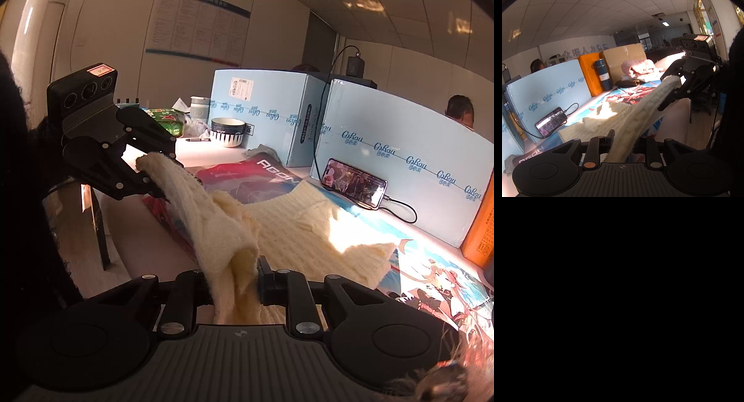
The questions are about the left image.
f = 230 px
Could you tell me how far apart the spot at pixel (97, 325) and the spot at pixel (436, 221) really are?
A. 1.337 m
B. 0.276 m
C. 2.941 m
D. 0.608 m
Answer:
D
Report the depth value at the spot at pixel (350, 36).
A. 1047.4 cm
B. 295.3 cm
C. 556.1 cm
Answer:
B
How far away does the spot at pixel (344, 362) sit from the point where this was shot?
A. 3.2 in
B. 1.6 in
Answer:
B
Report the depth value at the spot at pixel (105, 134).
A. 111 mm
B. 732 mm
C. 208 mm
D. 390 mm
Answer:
C
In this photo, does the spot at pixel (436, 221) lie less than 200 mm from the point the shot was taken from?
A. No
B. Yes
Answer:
A
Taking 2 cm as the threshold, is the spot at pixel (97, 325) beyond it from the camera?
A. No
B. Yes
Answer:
B
